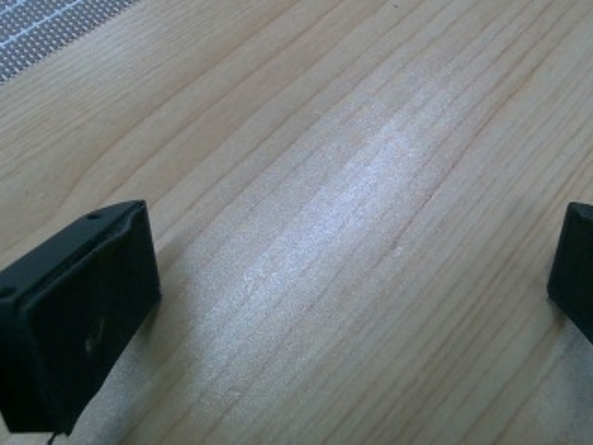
[request] Give the 3D distance separating the spot at pixel <438, 171> and the spot at pixel <195, 228>.
1. 172 millimeters
2. 66 millimeters
3. 276 millimeters
4. 107 millimeters
[reply] 2
[request] Which is at less depth: the spot at pixel <384, 160> or the spot at pixel <178, 36>?
1. the spot at pixel <178, 36>
2. the spot at pixel <384, 160>
[reply] 2
[request] Work out how far the spot at pixel <39, 99> is from the camera's viewpoint.
1. 36 millimeters
2. 67 millimeters
3. 19 millimeters
4. 124 millimeters
[reply] 4
